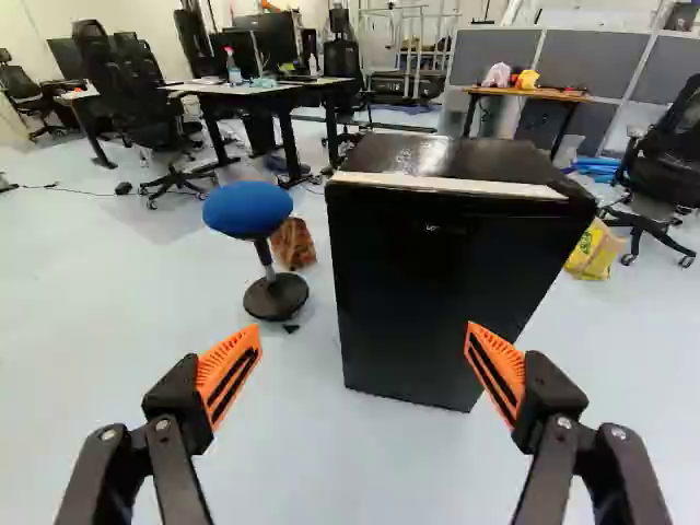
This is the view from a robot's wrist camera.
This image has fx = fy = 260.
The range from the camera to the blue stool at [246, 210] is 33.8 inches.
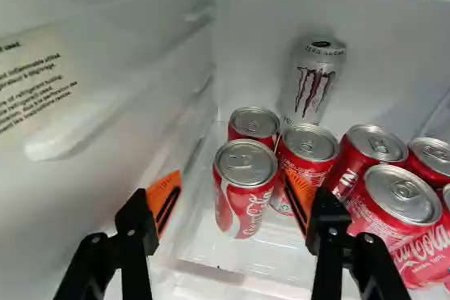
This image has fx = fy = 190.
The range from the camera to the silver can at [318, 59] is 9.5 inches.
